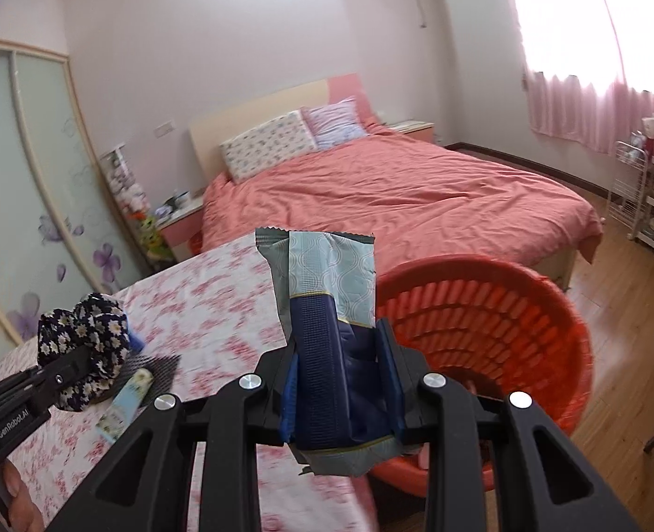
Along the camera's viewing axis, the bed near x=391, y=199 is 108.2cm out.
The scene depth at the basket near x=508, y=325 is 31.7cm.
Of point x=509, y=332 and point x=123, y=257, the more remote from the camera is point x=123, y=257.
From the lens, point x=359, y=487 is about 17.2cm away.
Of point x=263, y=39 and point x=318, y=378, the camera is farther from point x=263, y=39.
A string stretched from the basket near x=508, y=325 to point x=150, y=222 would measure 234.3cm.
In the real scene, the bed near x=391, y=199 and point x=509, y=332 are separated by 83.9cm, point to point.
